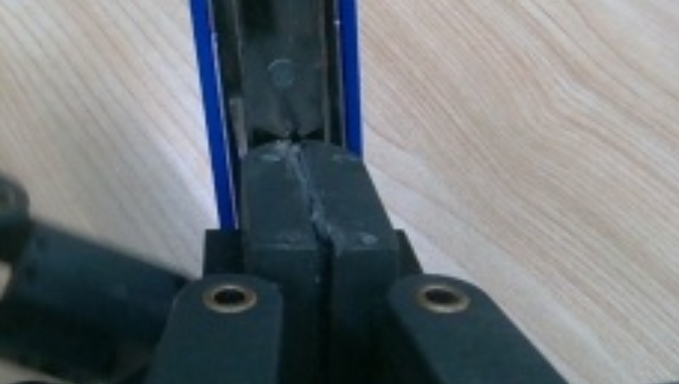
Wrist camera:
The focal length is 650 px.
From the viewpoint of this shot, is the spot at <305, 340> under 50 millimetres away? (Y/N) N
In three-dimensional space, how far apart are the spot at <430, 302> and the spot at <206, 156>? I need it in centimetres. 13.6 centimetres
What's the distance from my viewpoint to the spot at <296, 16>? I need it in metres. 0.100 metres
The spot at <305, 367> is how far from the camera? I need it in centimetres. 8.1 centimetres
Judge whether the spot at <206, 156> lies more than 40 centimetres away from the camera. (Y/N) N
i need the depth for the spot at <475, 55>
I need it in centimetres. 22.4 centimetres
